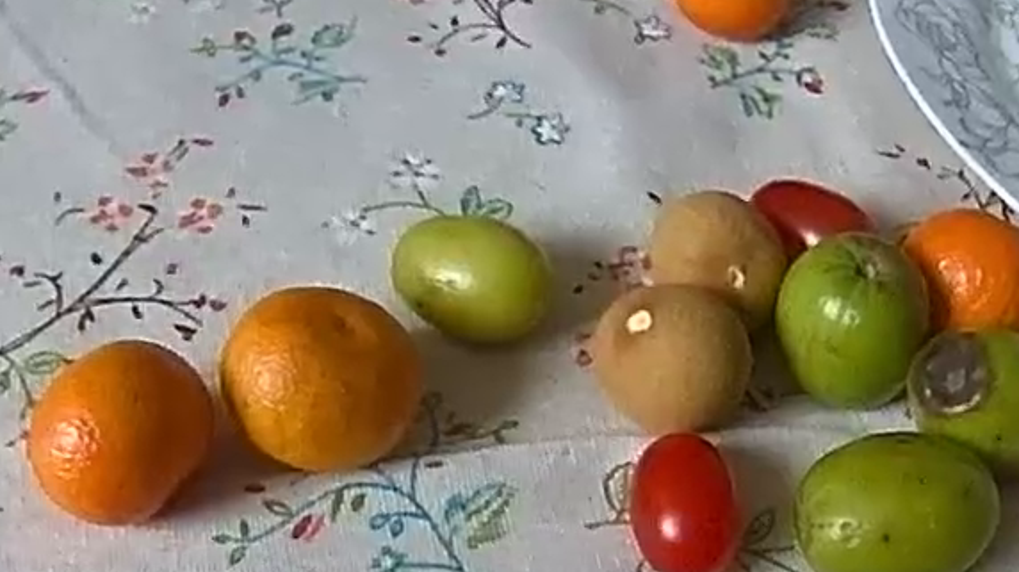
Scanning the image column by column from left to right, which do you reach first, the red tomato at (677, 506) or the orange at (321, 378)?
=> the orange
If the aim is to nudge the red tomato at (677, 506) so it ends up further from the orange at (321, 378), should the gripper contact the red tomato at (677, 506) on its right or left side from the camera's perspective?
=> left
